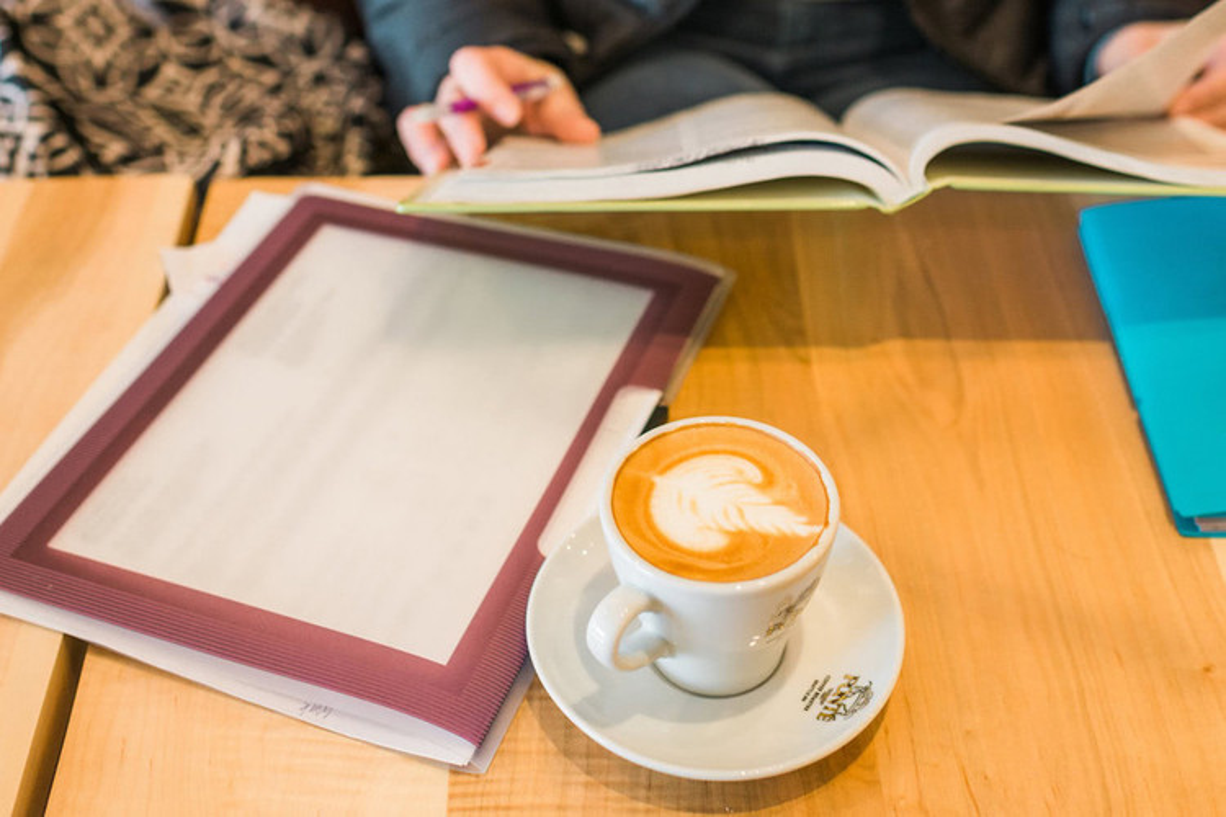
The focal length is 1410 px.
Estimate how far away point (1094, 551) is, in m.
0.60
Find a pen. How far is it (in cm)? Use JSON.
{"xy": [471, 105], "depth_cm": 79.9}
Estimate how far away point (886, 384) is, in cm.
67.7
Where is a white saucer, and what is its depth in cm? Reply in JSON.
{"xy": [744, 723], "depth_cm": 52.9}
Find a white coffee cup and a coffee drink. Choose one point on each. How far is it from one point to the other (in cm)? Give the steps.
White coffee cup: at (702, 603), depth ≈ 49.2 cm
Coffee drink: at (720, 502), depth ≈ 51.9 cm
Gap across the image ≈ 3.5 cm
Depth gap = 51.9 − 49.2 = 2.7 cm
Total distance = √(gap across the image² + depth gap²) = √(3.5² + 2.7²) = 4.4 cm
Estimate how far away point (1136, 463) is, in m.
0.63
